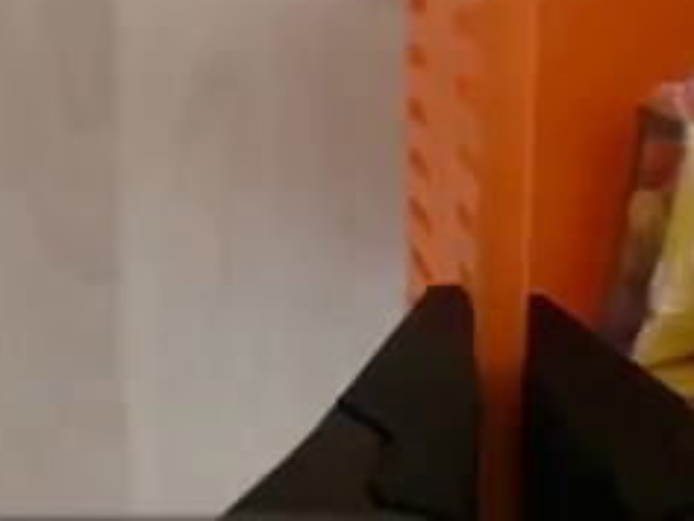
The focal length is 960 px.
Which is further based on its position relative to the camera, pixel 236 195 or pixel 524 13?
pixel 236 195

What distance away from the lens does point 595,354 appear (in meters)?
0.086

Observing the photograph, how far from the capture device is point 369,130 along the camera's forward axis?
19.0 cm

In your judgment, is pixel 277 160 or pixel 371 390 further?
pixel 277 160

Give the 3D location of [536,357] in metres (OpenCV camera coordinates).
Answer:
(0.017, 0.009, 0.085)

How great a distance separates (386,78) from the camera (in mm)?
187

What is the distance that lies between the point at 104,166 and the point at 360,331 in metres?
0.063

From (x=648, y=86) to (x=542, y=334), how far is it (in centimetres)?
9.4

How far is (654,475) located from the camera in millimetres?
64

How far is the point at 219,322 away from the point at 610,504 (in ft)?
0.471

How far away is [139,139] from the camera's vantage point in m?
0.187

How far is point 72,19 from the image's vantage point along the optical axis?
0.178 meters

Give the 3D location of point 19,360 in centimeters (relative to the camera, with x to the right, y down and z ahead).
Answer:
(-6.7, 2.0, 20.0)

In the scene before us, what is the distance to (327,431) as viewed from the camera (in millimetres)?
72

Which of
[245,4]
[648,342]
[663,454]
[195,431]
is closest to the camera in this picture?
[663,454]

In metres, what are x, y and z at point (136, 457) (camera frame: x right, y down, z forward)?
(-0.044, 0.041, 0.209)

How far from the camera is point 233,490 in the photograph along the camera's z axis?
214 millimetres

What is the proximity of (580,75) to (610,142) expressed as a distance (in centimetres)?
1.3

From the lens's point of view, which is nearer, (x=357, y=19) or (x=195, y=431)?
(x=357, y=19)

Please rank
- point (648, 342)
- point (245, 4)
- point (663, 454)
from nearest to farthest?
point (663, 454)
point (648, 342)
point (245, 4)

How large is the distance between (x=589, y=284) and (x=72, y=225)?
0.331ft

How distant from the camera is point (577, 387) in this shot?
3.09 inches

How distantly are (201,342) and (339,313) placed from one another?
1.15 inches
